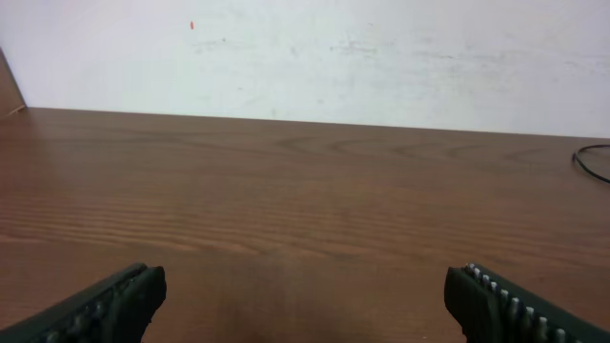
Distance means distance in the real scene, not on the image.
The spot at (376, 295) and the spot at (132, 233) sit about 26.5 centimetres from each other.
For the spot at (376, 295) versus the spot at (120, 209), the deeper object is the spot at (120, 209).
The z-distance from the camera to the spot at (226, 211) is 37.4 centimetres.
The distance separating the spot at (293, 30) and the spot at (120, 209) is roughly 38.5 centimetres.
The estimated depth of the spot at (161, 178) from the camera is 42.6 centimetres.
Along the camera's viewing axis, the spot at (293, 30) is 52.9 centimetres out.
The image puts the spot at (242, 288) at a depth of 28.5 centimetres.
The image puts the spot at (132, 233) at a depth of 33.5 centimetres.
